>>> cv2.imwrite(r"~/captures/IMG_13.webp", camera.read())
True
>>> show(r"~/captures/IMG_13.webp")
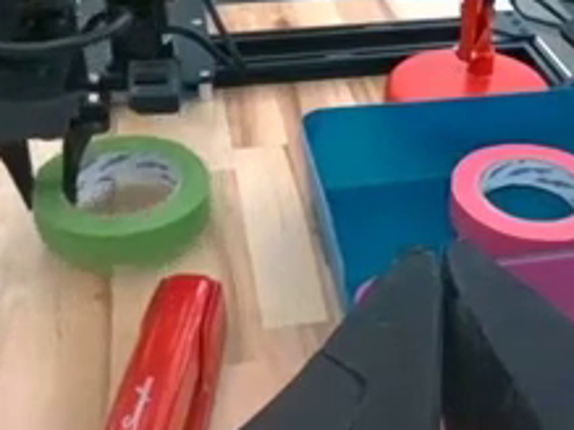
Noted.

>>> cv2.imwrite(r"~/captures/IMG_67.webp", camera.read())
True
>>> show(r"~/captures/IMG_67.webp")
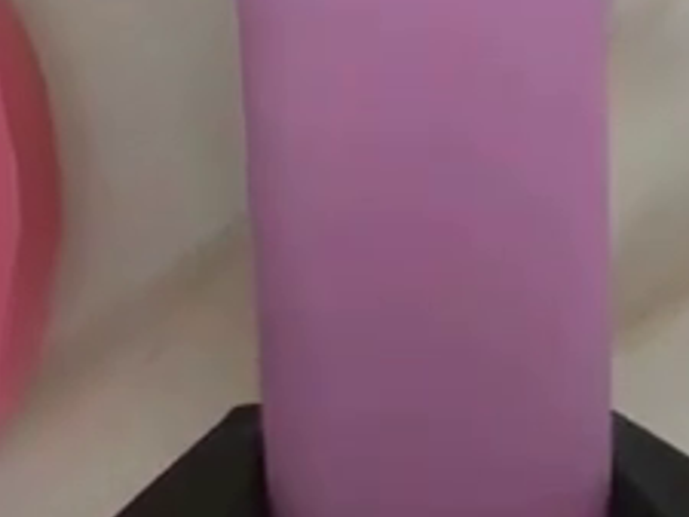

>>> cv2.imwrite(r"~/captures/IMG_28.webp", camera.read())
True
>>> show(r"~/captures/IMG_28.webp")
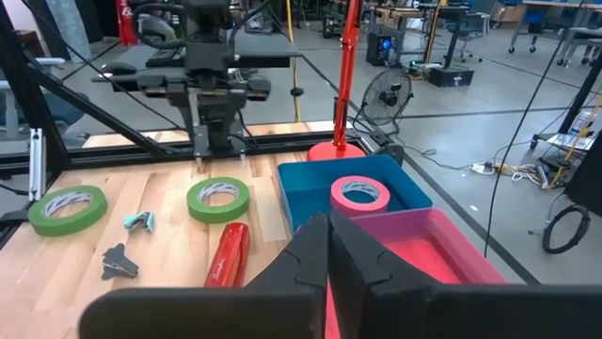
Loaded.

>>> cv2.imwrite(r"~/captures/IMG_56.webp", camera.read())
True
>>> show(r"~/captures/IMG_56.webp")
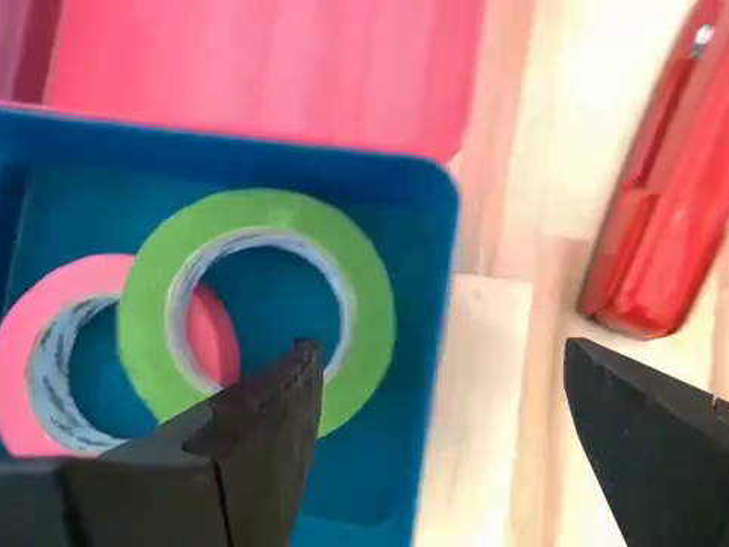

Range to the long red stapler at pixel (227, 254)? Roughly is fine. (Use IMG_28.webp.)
43cm
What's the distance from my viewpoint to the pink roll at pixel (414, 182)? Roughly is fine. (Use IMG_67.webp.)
8cm
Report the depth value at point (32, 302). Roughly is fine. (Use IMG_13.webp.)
57cm
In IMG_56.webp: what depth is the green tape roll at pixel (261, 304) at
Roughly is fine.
27cm
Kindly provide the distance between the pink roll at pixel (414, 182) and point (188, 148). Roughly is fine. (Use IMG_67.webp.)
7cm
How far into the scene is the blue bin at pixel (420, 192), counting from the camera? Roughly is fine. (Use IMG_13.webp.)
65cm
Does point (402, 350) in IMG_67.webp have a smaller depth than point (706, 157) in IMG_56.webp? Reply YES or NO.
YES
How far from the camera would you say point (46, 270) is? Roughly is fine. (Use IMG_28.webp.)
47cm
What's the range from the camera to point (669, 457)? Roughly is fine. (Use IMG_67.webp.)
9cm
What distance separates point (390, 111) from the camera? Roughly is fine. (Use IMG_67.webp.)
8cm
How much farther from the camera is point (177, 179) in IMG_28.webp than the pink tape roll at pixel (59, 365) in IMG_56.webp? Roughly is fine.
41cm
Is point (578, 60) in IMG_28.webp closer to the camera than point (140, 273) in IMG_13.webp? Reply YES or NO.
NO
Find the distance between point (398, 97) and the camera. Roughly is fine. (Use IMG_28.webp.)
273cm
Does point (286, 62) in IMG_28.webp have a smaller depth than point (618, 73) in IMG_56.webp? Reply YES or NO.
NO
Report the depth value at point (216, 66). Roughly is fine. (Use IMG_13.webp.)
77cm
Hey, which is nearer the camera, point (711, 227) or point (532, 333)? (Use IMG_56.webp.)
Point (711, 227)
